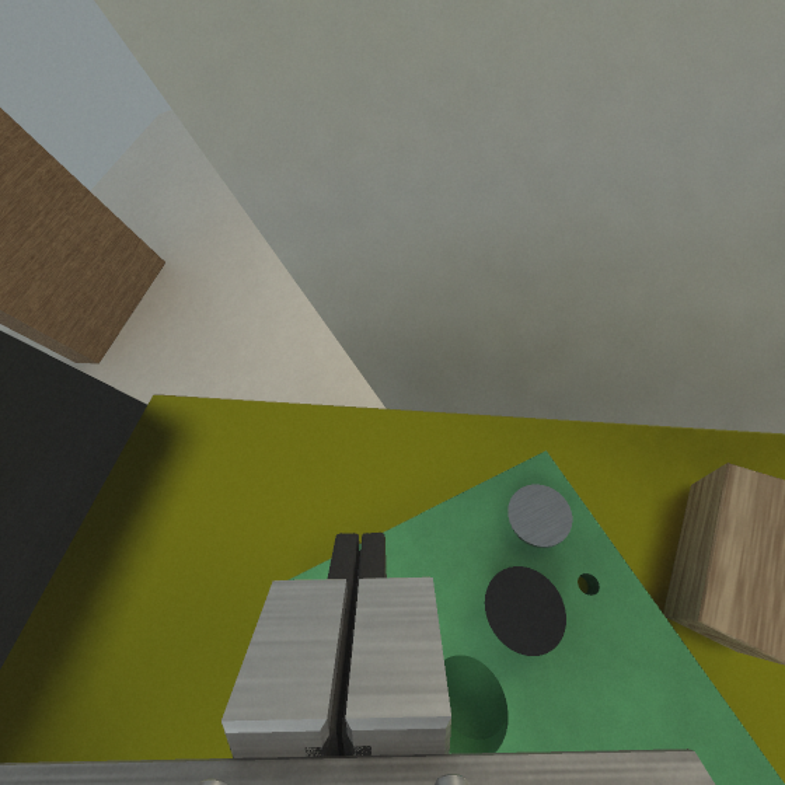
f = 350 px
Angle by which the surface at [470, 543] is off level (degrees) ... 0
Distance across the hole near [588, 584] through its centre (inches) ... 0.4
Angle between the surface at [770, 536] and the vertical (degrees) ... 90
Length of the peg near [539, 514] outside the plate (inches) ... 0.4
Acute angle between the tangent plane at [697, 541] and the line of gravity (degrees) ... 0
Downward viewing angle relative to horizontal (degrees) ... 56
